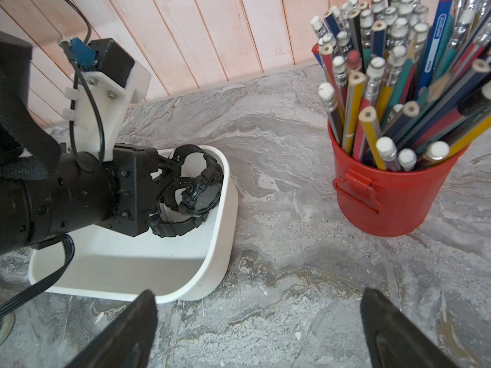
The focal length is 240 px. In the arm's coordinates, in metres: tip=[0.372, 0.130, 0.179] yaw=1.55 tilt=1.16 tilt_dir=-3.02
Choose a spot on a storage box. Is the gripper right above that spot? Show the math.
Storage box: at (224, 214)
Where the gripper would land: (321, 343)
Error right in the image ≈ -0.077 m
Error up in the image ≈ 0.099 m
Image right, in the arm's axes = (cos(yaw), sin(yaw)) = (cos(1.55), sin(1.55)) = (0.021, 1.000)
Image up, in the arm's axes = (-sin(yaw), cos(yaw)) = (-1.000, 0.021)
Move = error right · image right + error up · image up = -0.077 · (0.021, 1.000) + 0.099 · (-1.000, 0.021) = (-0.101, -0.075) m
Target = tip + move = (0.372, 0.130) + (-0.101, -0.075) = (0.271, 0.055) m
Length of the move = √((-0.101)² + (-0.075)²) = 0.126 m
Lined up (within 0.02 m)? 0.126 ≥ 0.02, so no
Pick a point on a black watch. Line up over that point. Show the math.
Black watch: at (198, 191)
Where the gripper would land: (321, 343)
Error right in the image ≈ -0.110 m
Error up in the image ≈ 0.130 m
Image right, in the arm's axes = (cos(yaw), sin(yaw)) = (cos(1.55), sin(1.55)) = (0.021, 1.000)
Image up, in the arm's axes = (-sin(yaw), cos(yaw)) = (-1.000, 0.021)
Move = error right · image right + error up · image up = -0.110 · (0.021, 1.000) + 0.130 · (-1.000, 0.021) = (-0.132, -0.107) m
Target = tip + move = (0.372, 0.130) + (-0.132, -0.107) = (0.240, 0.023) m
Length of the move = √((-0.132)² + (-0.107)²) = 0.170 m
Lined up before the move (within 0.02 m)? 0.170 ≥ 0.02, so no
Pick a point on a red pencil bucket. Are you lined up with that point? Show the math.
Red pencil bucket: at (392, 199)
Where the gripper would land: (321, 343)
Error right in the image ≈ 0.076 m
Error up in the image ≈ 0.080 m
Image right, in the arm's axes = (cos(yaw), sin(yaw)) = (cos(1.55), sin(1.55)) = (0.021, 1.000)
Image up, in the arm's axes = (-sin(yaw), cos(yaw)) = (-1.000, 0.021)
Move = error right · image right + error up · image up = 0.076 · (0.021, 1.000) + 0.080 · (-1.000, 0.021) = (-0.078, 0.078) m
Target = tip + move = (0.372, 0.130) + (-0.078, 0.078) = (0.294, 0.208) m
Length of the move = √((-0.078)² + 0.078²) = 0.110 m
Lined up (within 0.02 m)? 0.110 ≥ 0.02, so no
